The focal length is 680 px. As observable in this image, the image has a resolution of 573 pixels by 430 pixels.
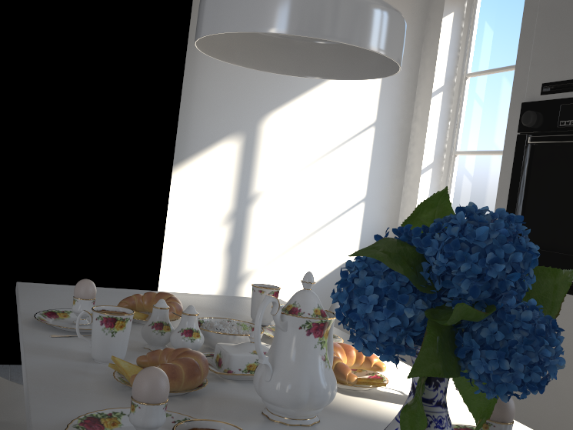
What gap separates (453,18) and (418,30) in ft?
0.72

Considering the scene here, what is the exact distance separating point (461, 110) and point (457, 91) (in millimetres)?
124

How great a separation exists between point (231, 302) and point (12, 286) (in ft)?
5.61

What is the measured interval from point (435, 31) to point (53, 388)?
11.9 feet

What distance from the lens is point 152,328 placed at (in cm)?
134

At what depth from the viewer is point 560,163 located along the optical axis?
2444 mm

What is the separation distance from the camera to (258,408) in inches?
42.5

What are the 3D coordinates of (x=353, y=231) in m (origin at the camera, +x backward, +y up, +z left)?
(-4.19, -0.10, -0.41)

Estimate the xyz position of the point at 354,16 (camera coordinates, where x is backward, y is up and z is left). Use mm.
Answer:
(-1071, 309, -106)

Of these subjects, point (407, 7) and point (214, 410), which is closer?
point (214, 410)

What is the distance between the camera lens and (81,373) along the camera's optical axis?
1.14 m

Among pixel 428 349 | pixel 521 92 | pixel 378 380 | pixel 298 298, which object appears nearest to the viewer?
pixel 428 349

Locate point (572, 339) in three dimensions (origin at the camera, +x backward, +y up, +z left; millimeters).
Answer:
(-2306, -417, -956)

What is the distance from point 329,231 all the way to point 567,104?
75.3 inches

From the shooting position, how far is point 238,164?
3.87 metres

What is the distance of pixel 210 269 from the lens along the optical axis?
3.86 meters

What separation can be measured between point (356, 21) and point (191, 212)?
2.80m

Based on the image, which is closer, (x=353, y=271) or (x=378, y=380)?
(x=353, y=271)

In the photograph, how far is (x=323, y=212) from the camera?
4.10 meters

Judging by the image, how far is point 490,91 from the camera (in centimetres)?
393

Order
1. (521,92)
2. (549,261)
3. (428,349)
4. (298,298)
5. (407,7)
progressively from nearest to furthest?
(428,349)
(298,298)
(549,261)
(521,92)
(407,7)

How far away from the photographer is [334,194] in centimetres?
412

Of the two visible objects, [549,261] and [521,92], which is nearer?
[549,261]
